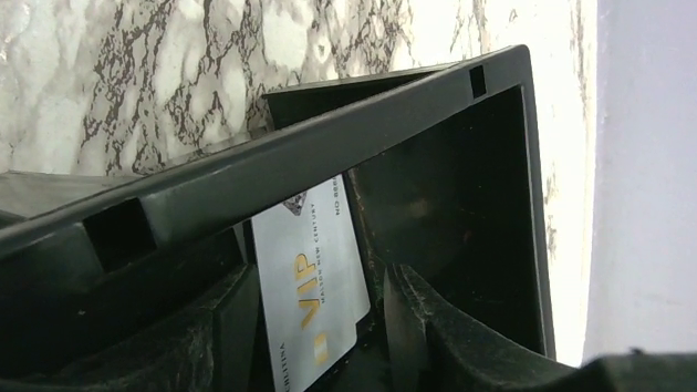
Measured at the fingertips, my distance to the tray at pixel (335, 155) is 7 centimetres.
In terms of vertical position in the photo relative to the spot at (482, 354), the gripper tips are further up.
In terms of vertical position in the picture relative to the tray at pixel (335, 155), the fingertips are further down.
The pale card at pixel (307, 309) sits 4 centimetres from the gripper's fingertips.
